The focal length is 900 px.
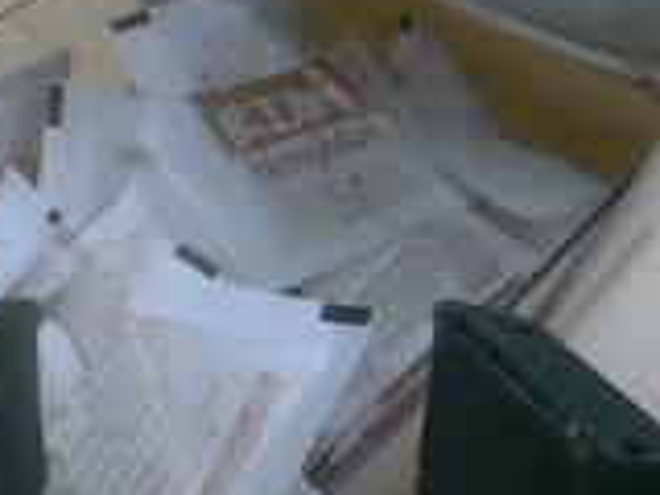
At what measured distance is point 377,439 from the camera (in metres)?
0.17

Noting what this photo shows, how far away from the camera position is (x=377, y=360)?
0.590 feet

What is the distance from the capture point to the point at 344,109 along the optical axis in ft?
0.69

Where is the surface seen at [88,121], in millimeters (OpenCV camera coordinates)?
(-53, -28, 195)

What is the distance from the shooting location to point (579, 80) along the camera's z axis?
7.70 inches

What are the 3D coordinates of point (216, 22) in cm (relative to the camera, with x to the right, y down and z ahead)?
(-2.7, -5.3, 21.4)

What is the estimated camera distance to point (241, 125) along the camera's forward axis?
7.45 inches

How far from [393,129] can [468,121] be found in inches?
0.63

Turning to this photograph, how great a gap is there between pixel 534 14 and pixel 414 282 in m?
0.06

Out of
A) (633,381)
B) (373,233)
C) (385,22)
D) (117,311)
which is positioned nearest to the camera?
(117,311)

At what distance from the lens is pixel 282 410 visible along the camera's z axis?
0.487 feet

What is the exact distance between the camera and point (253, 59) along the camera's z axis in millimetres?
213

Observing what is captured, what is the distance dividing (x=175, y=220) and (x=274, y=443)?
55mm

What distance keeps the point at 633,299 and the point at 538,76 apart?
10.7 cm

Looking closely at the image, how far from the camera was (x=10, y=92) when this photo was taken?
188 mm

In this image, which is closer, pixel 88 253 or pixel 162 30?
pixel 88 253

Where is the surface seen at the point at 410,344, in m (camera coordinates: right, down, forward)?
(0.015, 0.019, 0.183)

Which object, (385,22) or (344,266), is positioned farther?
(385,22)

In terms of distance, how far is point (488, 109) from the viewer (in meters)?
0.21

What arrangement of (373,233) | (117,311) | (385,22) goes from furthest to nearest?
1. (385,22)
2. (373,233)
3. (117,311)

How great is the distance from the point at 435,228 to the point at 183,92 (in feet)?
0.21
